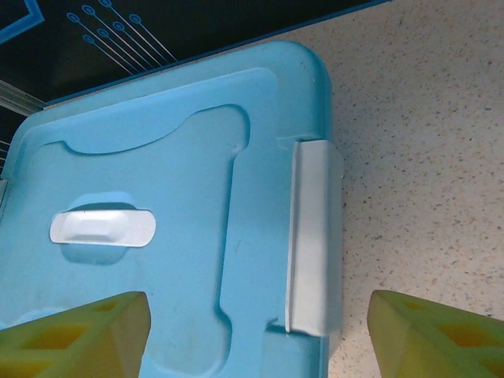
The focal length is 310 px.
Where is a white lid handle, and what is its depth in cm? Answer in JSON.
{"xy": [102, 227], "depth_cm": 21.7}
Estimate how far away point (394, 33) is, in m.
0.349
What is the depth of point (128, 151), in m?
0.231
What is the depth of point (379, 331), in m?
0.084
